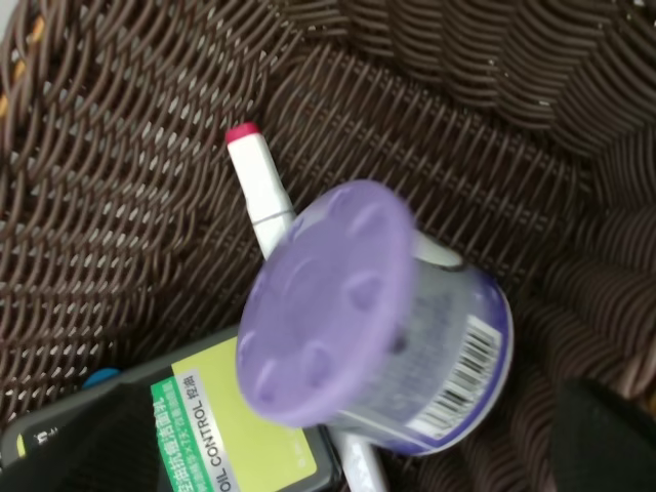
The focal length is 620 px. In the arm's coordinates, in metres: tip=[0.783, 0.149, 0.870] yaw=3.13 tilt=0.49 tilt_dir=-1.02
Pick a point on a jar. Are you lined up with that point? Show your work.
Jar: at (431, 359)
Where the gripper would land: (366, 385)
Gap right in the image ≈ 0.013 m
Gap up in the image ≈ 0.005 m
Image right, in the arm's axes = (cos(yaw), sin(yaw)) = (cos(3.13), sin(3.13)) = (-1.000, 0.012)
Image up, in the arm's axes = (-sin(yaw), cos(yaw)) = (-0.012, -1.000)
Move = gap right × image right + gap up × image up = 0.013 × (-1.000, 0.012) + 0.005 × (-0.012, -1.000) = (-0.013, -0.005) m
Goal = tip + move = (0.783, 0.149) + (-0.013, -0.005) = (0.770, 0.144) m
Length of the move = √((-0.013)² + (-0.005)²) = 0.014 m
Lined up (within 0.02 m)? 0.014 < 0.02, so yes
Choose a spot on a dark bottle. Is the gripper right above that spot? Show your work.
Dark bottle: at (220, 432)
Where the gripper would land: (366, 385)
Gap right in the image ≈ -0.054 m
Gap up in the image ≈ -0.024 m
Image right, in the arm's axes = (cos(yaw), sin(yaw)) = (cos(3.13), sin(3.13)) = (-1.000, 0.012)
Image up, in the arm's axes = (-sin(yaw), cos(yaw)) = (-0.012, -1.000)
Move = gap right × image right + gap up × image up = -0.054 × (-1.000, 0.012) + (-0.024) × (-0.012, -1.000) = (0.054, 0.023) m
Goal = tip + move = (0.783, 0.149) + (0.054, 0.023) = (0.837, 0.172) m
Length of the move = √(0.054² + 0.023²) = 0.059 m
Lined up (within 0.02 m)? 0.059 ≥ 0.02, so no
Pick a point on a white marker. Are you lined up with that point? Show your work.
White marker: at (261, 200)
Where the gripper would land: (366, 385)
Gap right in the image ≈ -0.053 m
Gap up in the image ≈ 0.048 m
Image right, in the arm's axes = (cos(yaw), sin(yaw)) = (cos(3.13), sin(3.13)) = (-1.000, 0.012)
Image up, in the arm's axes = (-sin(yaw), cos(yaw)) = (-0.012, -1.000)
Move = gap right × image right + gap up × image up = -0.053 × (-1.000, 0.012) + 0.048 × (-0.012, -1.000) = (0.052, -0.049) m
Goal = tip + move = (0.783, 0.149) + (0.052, -0.049) = (0.835, 0.100) m
Length of the move = √(0.052² + (-0.049)²) = 0.071 m
Lined up (within 0.02 m)? 0.071 ≥ 0.02, so no
